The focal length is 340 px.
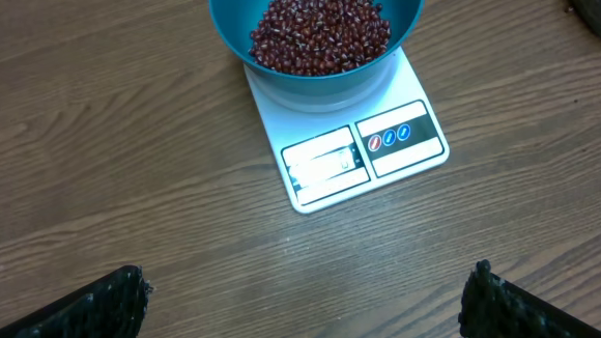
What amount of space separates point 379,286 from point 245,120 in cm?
20.4

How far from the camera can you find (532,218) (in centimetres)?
29.5

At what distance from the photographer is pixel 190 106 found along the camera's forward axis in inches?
13.98

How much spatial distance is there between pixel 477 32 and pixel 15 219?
50.8cm

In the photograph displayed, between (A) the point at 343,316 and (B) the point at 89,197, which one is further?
(B) the point at 89,197

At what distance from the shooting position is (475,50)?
34.5 centimetres

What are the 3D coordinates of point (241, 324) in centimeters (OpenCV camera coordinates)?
(-5.0, 13.4, 29.3)

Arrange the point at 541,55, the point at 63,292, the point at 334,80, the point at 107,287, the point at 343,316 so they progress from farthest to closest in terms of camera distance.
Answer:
1. the point at 541,55
2. the point at 63,292
3. the point at 343,316
4. the point at 334,80
5. the point at 107,287

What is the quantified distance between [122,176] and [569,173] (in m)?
0.43

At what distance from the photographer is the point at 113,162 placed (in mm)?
345

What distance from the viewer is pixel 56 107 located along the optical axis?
1.210 ft

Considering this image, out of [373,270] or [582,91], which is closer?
[373,270]

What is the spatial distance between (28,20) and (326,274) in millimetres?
453

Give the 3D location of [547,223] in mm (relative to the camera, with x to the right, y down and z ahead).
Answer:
(222, 49, 293)

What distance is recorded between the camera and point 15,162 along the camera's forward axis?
13.94 inches

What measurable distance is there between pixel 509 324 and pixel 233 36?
27.1 centimetres

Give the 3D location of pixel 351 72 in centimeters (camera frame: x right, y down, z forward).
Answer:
(3.6, -6.8, 23.6)

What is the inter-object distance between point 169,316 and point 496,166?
0.33 meters

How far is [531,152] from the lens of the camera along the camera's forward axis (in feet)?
1.02

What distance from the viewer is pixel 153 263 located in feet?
1.03

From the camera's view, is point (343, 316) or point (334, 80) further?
point (343, 316)

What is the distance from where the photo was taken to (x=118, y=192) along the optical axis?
0.34 m

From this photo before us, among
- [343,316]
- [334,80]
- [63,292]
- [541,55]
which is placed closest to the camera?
[334,80]
